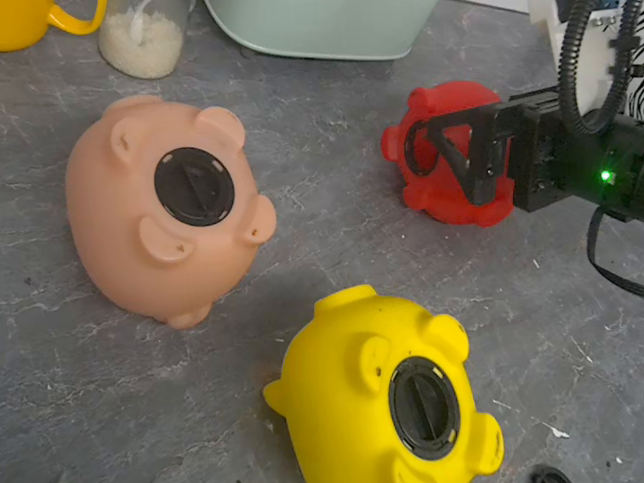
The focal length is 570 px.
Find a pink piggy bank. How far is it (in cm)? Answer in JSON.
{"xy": [173, 218], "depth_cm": 28.8}
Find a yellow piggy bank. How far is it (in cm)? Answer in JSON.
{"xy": [394, 439], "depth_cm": 26.8}
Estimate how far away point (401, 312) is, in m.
0.307
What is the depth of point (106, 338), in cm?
33.3
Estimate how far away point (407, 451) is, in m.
0.269
